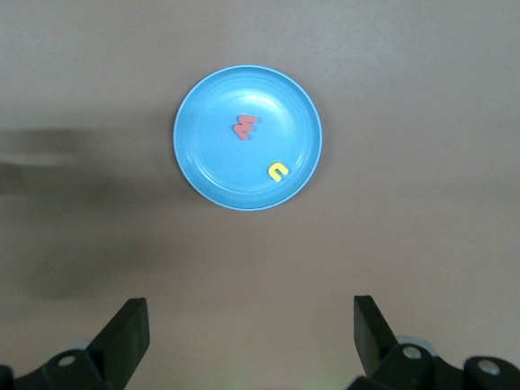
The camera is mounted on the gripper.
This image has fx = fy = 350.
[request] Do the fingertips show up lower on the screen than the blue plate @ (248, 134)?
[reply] Yes.
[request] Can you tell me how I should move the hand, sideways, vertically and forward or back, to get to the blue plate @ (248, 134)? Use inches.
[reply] Left by 0.9 inches, up by 3.0 inches, forward by 13.0 inches.
